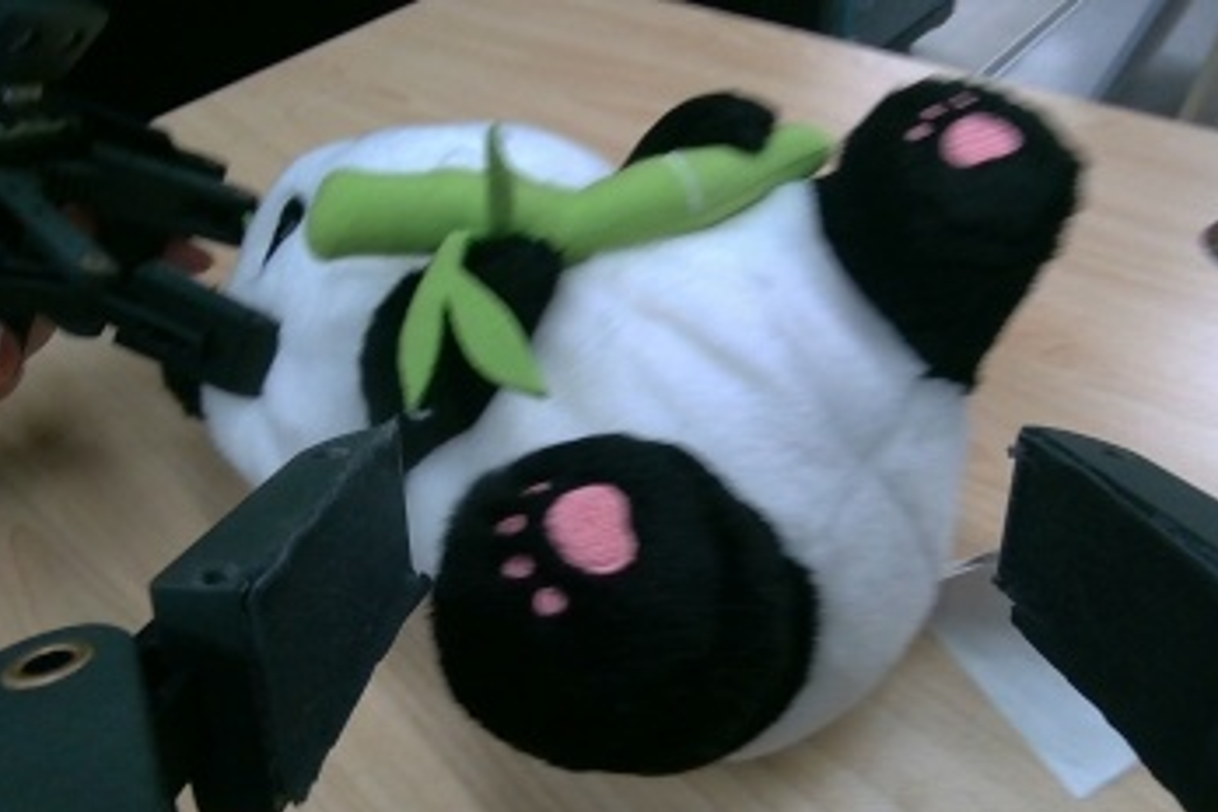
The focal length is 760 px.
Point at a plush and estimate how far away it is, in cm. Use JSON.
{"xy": [663, 341], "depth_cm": 14.8}
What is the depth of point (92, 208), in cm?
23.6
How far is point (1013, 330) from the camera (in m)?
0.283
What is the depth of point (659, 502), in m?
0.106
